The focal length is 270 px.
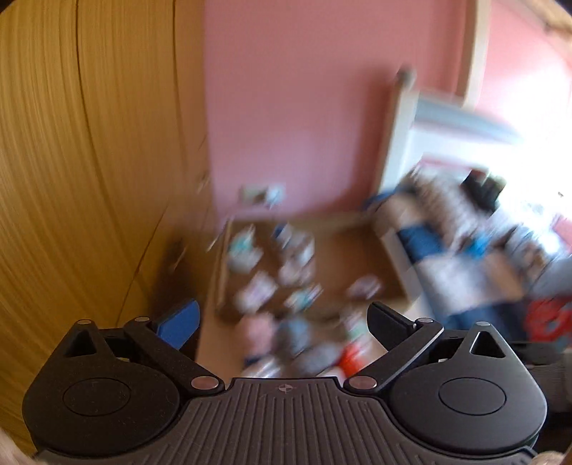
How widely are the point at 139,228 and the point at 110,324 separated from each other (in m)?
0.168

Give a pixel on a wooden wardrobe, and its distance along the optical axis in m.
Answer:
(89,161), 0.240 m

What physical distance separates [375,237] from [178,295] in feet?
1.504

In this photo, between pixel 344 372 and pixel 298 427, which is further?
pixel 344 372

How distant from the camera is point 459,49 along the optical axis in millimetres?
645

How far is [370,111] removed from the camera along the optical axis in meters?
0.841

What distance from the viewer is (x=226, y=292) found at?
0.452 m

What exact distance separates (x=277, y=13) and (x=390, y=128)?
21.16 inches

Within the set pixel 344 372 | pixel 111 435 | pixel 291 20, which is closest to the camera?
pixel 111 435

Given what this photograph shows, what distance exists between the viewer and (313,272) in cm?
49.8

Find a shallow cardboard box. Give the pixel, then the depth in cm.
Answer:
(357, 250), 54.5 cm

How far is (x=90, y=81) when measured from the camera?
8.03 inches

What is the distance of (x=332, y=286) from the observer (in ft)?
1.547

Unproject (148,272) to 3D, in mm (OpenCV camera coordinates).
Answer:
(-236, 47, 430)

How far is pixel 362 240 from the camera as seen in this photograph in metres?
0.567

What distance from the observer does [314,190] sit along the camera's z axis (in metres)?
1.049

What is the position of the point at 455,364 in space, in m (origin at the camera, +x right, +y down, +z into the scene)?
(0.049, 0.034, 0.061)

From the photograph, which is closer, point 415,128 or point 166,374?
point 166,374

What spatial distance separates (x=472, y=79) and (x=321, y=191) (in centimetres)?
77.2
